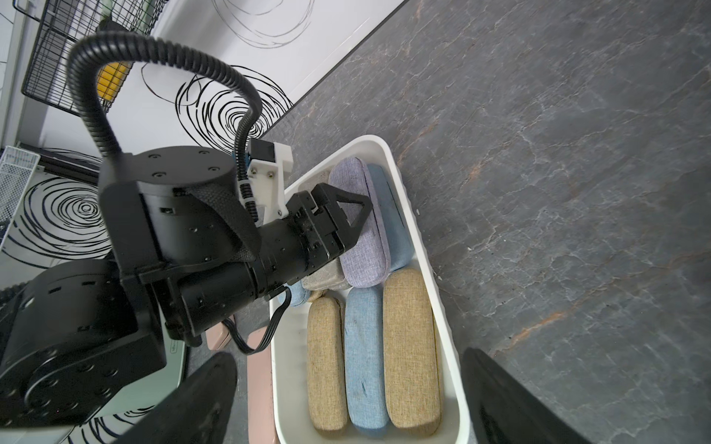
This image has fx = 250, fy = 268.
Q: Would a straight-line move of 4 inches from the gripper's fingertips be enough to reach the lilac case at pixel (365, 258)? Write 1 for yes and 0 for no.
A: 0
Q: In camera terms, the target is the blue case at pixel (392, 223): what left/right, up/down and forward/back move should the lilac case at pixel (365, 258) make to get there? In inches, please.
A: 1.4 inches to the right, 1.6 inches up and 0.9 inches forward
